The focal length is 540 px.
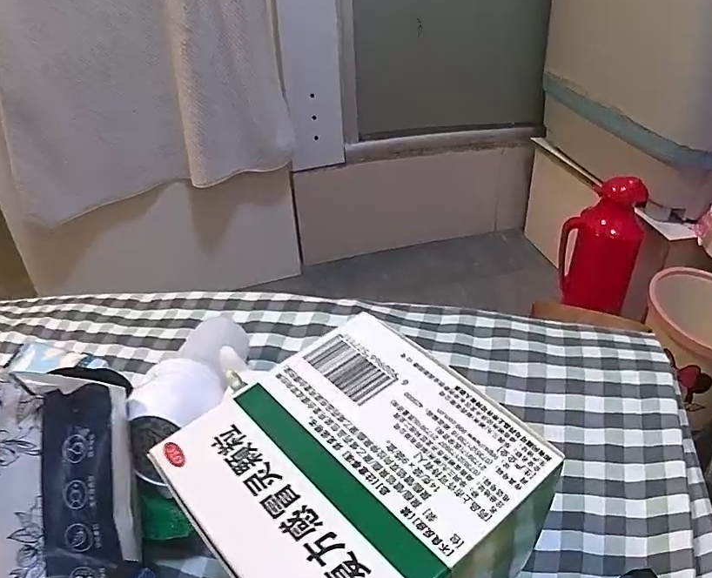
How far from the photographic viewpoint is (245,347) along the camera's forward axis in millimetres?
280

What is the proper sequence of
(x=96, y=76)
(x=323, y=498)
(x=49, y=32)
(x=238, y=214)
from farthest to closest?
1. (x=238, y=214)
2. (x=96, y=76)
3. (x=49, y=32)
4. (x=323, y=498)

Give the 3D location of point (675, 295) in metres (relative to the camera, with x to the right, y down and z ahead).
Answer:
(0.552, -0.014, 0.824)

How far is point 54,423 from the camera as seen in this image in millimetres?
160

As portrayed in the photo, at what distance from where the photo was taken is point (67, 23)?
30.33 inches

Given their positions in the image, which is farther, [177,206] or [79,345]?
[177,206]

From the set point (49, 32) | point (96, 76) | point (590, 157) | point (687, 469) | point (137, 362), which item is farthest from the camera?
point (590, 157)

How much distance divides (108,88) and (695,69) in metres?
0.992

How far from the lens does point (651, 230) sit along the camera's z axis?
0.894 metres

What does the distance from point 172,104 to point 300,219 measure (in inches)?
16.32

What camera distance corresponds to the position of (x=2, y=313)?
1.208ft

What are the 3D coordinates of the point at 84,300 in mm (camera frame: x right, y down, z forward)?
(-200, 0, 365)

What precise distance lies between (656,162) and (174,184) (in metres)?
0.918

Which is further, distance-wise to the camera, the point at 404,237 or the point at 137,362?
the point at 404,237

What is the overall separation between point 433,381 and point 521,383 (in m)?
0.135

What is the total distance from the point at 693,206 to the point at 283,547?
101.5 centimetres

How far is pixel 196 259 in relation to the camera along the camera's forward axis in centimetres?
117.7

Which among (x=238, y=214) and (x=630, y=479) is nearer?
(x=630, y=479)

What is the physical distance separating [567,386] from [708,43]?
76.6 centimetres

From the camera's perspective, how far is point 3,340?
0.333m

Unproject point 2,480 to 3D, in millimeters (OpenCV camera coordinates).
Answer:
(-116, 54, 138)

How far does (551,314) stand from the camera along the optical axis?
74.7 cm

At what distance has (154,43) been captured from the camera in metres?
0.860
